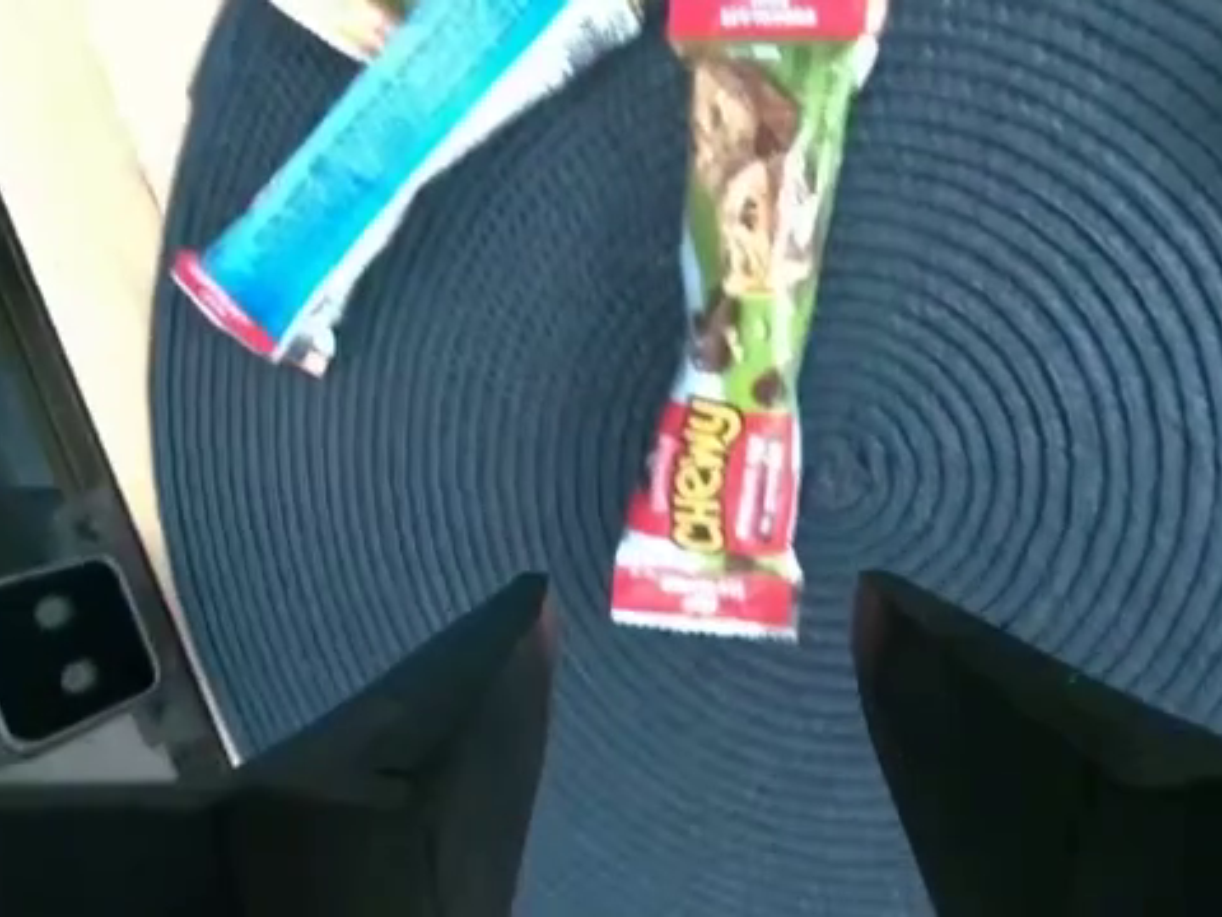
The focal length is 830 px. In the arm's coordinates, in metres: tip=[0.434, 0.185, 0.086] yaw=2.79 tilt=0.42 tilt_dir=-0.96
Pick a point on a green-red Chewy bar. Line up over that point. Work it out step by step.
Green-red Chewy bar: pixel (729, 332)
Going straight down, the gripper lands at: (784, 510)
Error right in the image ≈ -0.011 m
Error up in the image ≈ 0.035 m
Image right, in the arm's axes = (cos(yaw), sin(yaw)) = (cos(2.79), sin(2.79)) = (-0.939, 0.344)
Image up, in the arm's axes = (-sin(yaw), cos(yaw)) = (-0.344, -0.939)
Move = error right · image right + error up · image up = -0.011 · (-0.939, 0.344) + 0.035 · (-0.344, -0.939) = (-0.002, -0.037) m
Goal = tip + move = (0.434, 0.185) + (-0.002, -0.037) = (0.432, 0.148) m
Distance to move = √((-0.002)² + (-0.037)²) = 0.037 m
Lined up before the move (within 0.02 m)? 0.037 ≥ 0.02, so no
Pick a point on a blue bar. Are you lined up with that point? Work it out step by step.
Blue bar: pixel (395, 154)
Going straight down, the gripper lands at: (784, 510)
Error right in the image ≈ -0.085 m
Error up in the image ≈ 0.074 m
Image right, in the arm's axes = (cos(yaw), sin(yaw)) = (cos(2.79), sin(2.79)) = (-0.939, 0.344)
Image up, in the arm's axes = (-sin(yaw), cos(yaw)) = (-0.344, -0.939)
Move = error right · image right + error up · image up = -0.085 · (-0.939, 0.344) + 0.074 · (-0.344, -0.939) = (0.054, -0.099) m
Goal = tip + move = (0.434, 0.185) + (0.054, -0.099) = (0.488, 0.086) m
Distance to move = √(0.054² + (-0.099)²) = 0.113 m
Lined up (within 0.02 m)? 0.113 ≥ 0.02, so no
